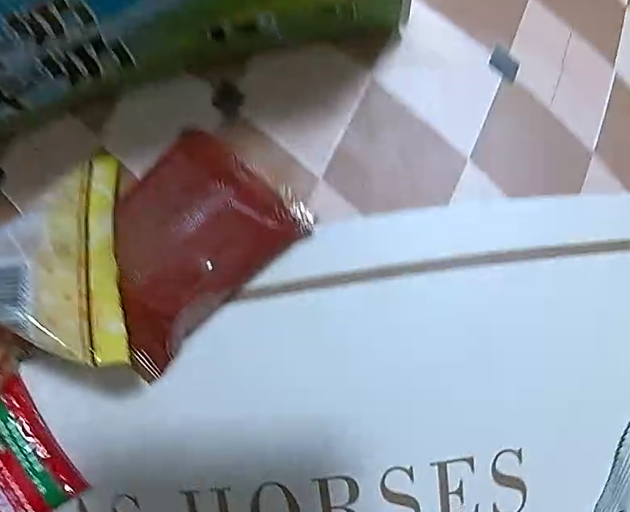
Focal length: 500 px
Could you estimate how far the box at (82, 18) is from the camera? 14.8 centimeters
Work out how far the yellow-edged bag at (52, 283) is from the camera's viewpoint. 15.9 centimeters
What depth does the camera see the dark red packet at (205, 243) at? 17.9 centimeters
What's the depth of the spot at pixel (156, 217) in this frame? 18.1 centimeters
